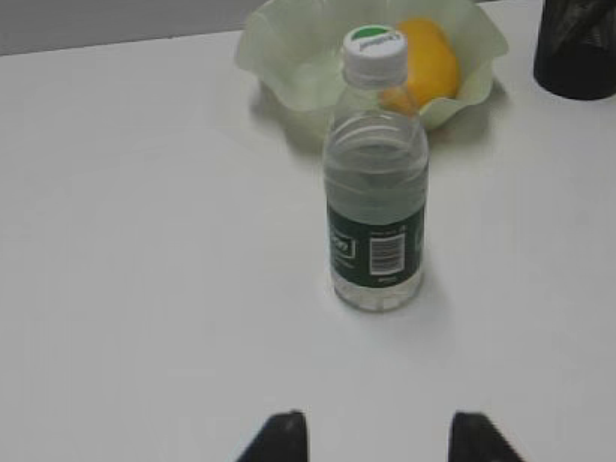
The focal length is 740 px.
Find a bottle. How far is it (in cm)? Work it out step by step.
Pixel: (375, 150)
Edge pixels: (324, 168), (426, 168)
Size in pixels = 426 - 324 = 102 px
True size ~ 5.4 cm
Depth = focal length * true size / size in pixels = 740 * 5.4 / 102 = 39.2 cm
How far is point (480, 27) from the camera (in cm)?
60.1
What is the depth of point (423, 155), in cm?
39.0
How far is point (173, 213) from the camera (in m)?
0.521
